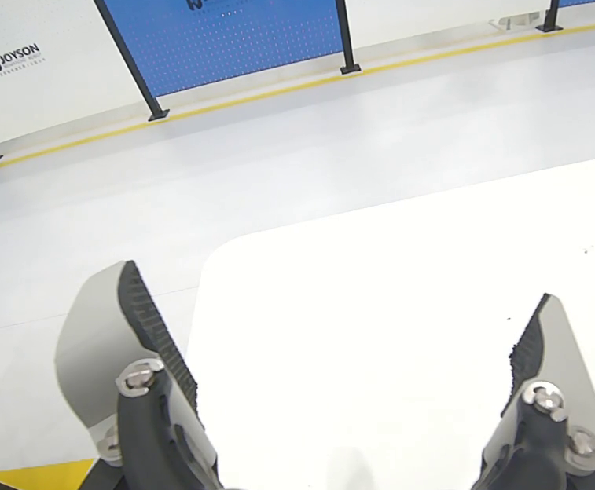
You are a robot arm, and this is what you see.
closer to camera (the spot at (287, 310) vs the spot at (328, 424)): spot at (328, 424)
the spot at (397, 29) range from camera (metres): 2.5
the spot at (230, 24) depth from viewpoint (metres): 2.4
